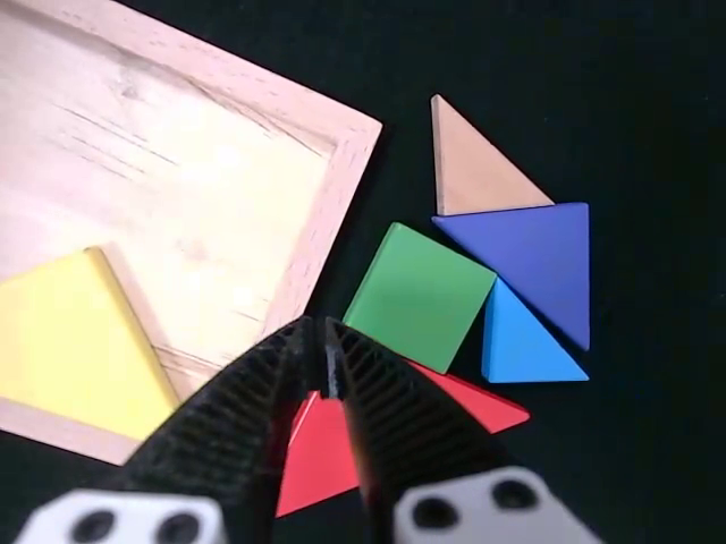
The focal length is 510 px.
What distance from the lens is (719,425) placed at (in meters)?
0.187

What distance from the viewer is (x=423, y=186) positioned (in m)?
0.163

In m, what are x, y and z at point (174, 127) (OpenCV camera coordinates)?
(-0.053, -0.040, 0.150)

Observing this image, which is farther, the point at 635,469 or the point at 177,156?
the point at 635,469

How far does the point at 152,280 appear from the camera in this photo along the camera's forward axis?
0.154 metres

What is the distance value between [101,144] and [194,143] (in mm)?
26

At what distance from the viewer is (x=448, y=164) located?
15.9cm

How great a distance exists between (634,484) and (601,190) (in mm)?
106

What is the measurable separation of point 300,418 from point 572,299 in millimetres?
95

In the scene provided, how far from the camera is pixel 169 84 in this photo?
14.8 centimetres

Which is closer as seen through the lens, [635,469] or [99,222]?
[99,222]

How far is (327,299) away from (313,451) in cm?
4.7

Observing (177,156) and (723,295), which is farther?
(723,295)

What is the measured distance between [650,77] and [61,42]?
17.8cm

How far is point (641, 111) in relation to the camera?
0.167 m

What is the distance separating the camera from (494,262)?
0.535 ft

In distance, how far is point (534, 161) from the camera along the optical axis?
0.166 meters

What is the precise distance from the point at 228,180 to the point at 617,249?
12.8cm

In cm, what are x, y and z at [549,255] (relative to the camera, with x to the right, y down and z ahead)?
(6.2, -0.3, 16.5)

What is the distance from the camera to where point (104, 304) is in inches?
5.81

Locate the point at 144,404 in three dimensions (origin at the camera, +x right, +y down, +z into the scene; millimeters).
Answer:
(-62, 41, 152)
